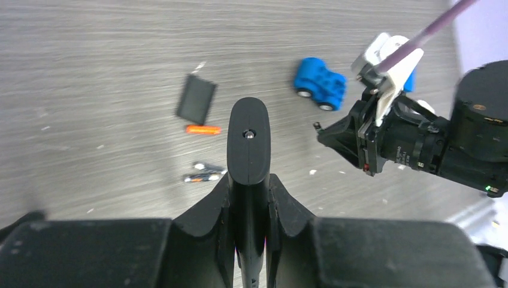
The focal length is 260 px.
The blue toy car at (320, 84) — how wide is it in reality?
around 2.0 in
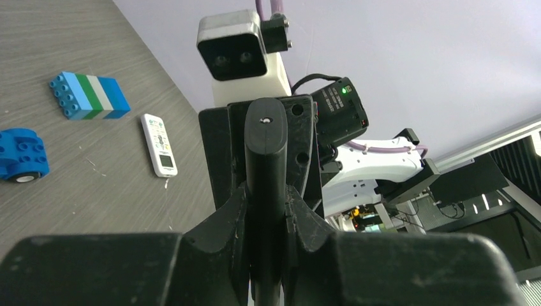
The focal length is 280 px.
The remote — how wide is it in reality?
around 1.8 in
